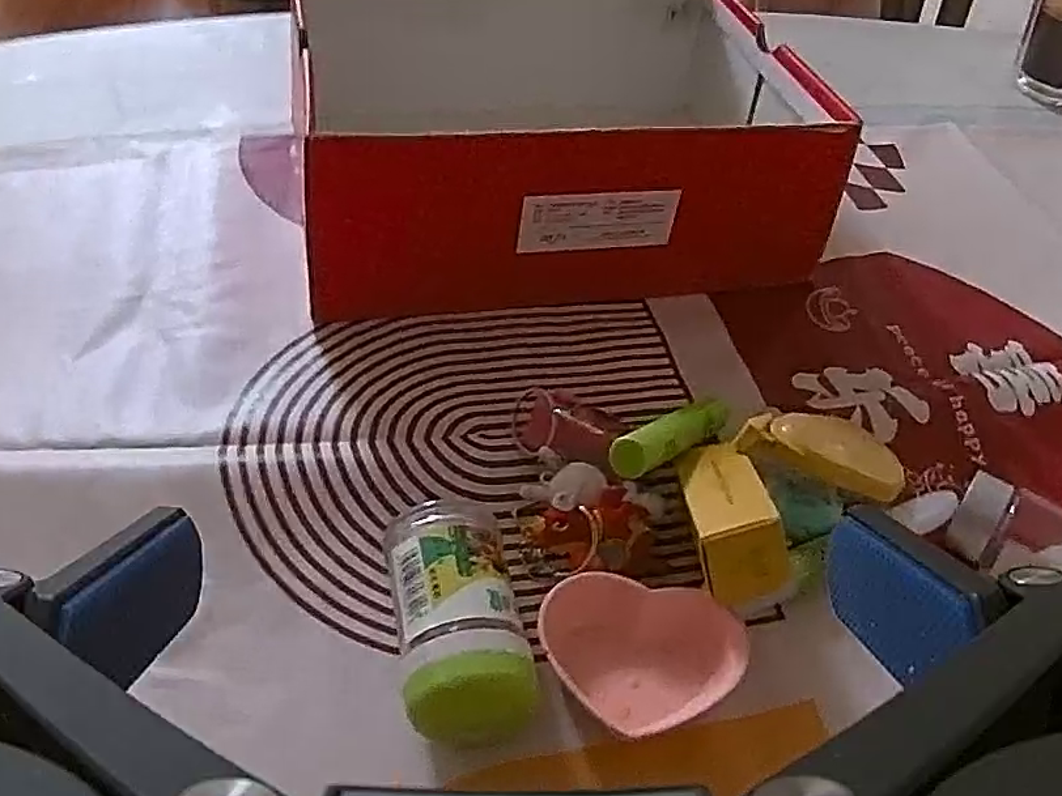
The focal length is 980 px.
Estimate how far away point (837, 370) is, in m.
0.475
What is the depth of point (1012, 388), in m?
0.456
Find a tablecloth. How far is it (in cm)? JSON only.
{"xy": [5, 301], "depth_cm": 46.0}
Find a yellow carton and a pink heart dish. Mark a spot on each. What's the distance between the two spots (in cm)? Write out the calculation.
Yellow carton: at (734, 513), depth ≈ 33.4 cm
Pink heart dish: at (642, 654), depth ≈ 33.8 cm
Gap in the image plane ≈ 6.2 cm
Depth gap = 33.8 - 33.4 = 0.4 cm
Straight-line distance = √(gap in the image plane² + depth gap²) = √(6.2² + 0.4²) = 6.2 cm
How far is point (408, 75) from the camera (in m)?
0.613
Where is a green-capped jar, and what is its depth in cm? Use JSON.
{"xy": [463, 621], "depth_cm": 29.9}
